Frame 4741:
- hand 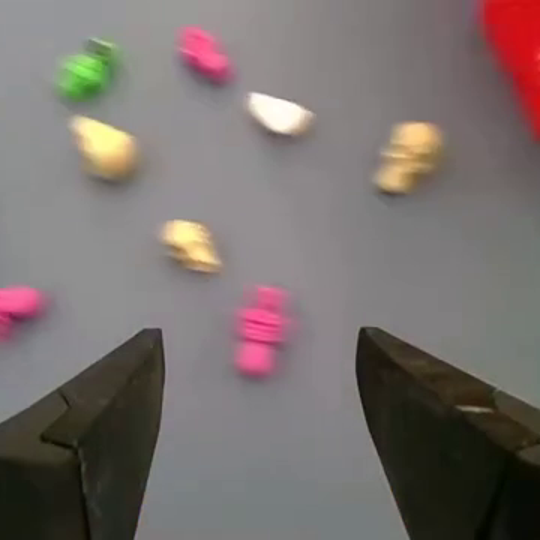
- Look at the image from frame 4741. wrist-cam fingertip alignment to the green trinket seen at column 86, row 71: 3.0 inches left, then 2.5 inches up
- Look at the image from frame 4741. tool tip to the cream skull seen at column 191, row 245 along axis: 3.7 inches
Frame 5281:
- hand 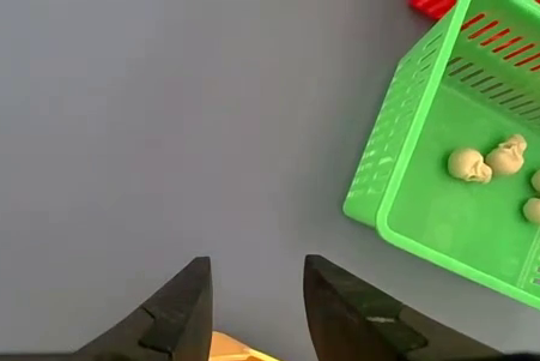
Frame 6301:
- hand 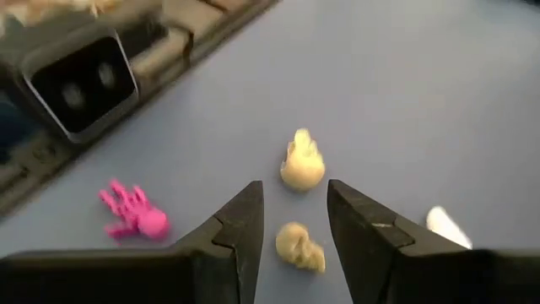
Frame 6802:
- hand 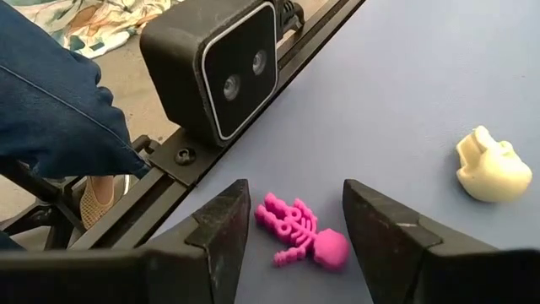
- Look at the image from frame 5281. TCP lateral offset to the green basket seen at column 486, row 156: 5.4 inches right
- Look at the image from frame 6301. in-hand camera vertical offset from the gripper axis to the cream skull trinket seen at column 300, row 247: 1.1 inches down
